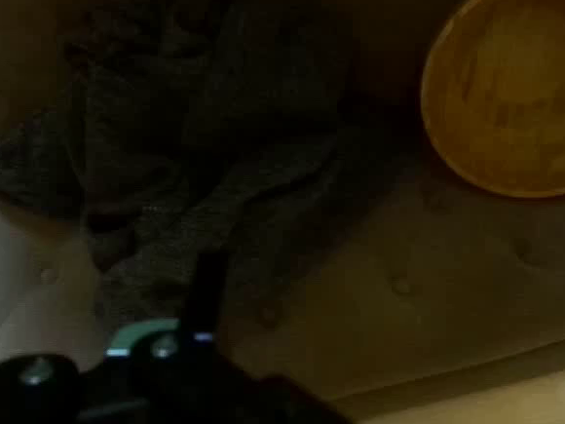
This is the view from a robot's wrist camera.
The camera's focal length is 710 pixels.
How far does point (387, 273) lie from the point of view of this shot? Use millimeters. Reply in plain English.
Roughly 845 millimeters.
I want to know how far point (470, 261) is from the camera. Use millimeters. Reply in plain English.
It's roughly 837 millimeters from the lens.
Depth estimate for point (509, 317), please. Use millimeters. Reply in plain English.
About 811 millimeters.
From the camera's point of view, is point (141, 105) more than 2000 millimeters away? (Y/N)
N
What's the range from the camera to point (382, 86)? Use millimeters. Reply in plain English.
920 millimeters, roughly.
